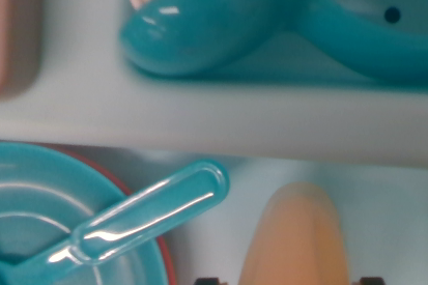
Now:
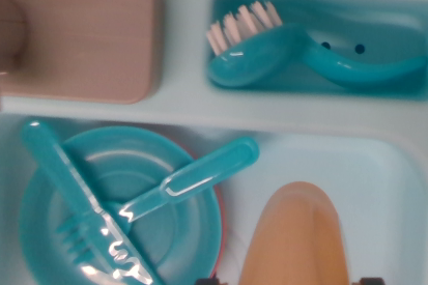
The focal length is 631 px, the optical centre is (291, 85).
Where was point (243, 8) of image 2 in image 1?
out of view
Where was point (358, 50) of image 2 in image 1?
[389, 17]
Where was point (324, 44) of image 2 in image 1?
[334, 2]
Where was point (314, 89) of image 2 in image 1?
[319, 79]
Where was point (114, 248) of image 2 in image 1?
out of view
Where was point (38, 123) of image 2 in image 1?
out of view
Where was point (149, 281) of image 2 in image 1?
out of view
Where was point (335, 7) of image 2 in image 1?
out of view
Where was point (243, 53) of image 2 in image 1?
[182, 8]
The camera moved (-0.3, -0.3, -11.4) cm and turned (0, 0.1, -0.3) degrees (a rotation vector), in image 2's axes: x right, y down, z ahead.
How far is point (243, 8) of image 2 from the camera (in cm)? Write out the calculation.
Match in image 1: out of view, so can't triangulate
Depth by eye ≈ 23.9 cm
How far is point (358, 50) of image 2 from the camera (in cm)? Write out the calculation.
Match in image 1: (389, 17)
Lens distortion: small
Corrected for the turn = (389, 17) rotated by (0, -0.1, 0.3) degrees = (388, 18)
Disparity in y = 18 − 50 = -32 px
Pixels from centre = 18 − 85 = -67 px
Depth = (focal length × move down − pixels from centre × move ahead) ÷ disparity = (631 × (-0.3) − (-67) × (-11.4)) ÷ (-32) = (-189.3 − 763.8) ÷ (-32) = -953.1 ÷ (-32) = 29.8 cm
